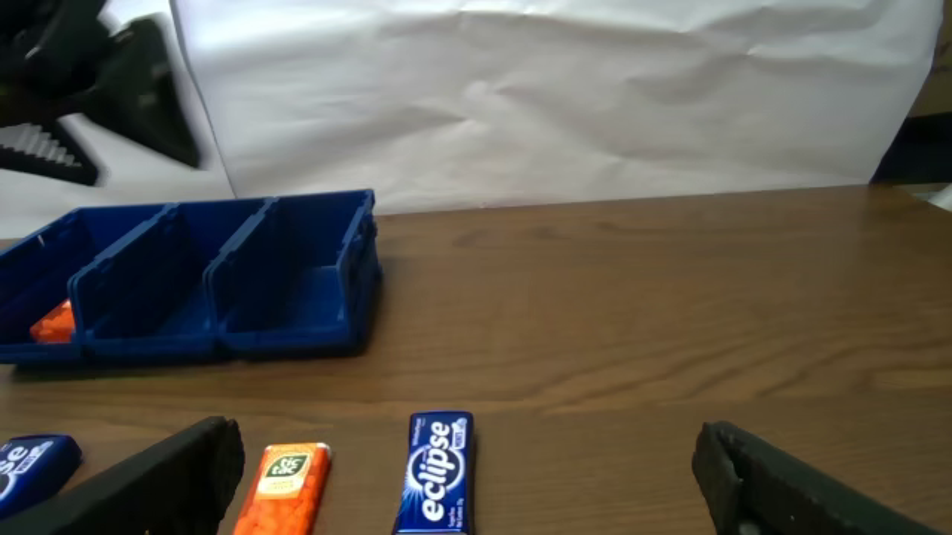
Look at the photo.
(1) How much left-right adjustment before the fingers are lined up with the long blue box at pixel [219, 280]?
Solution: Around 0.187 metres left.
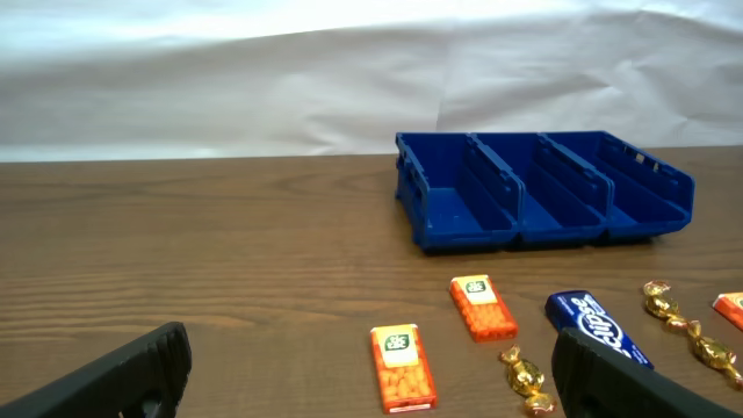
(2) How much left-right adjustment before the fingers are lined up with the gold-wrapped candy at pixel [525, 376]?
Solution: Around 0.110 metres right.
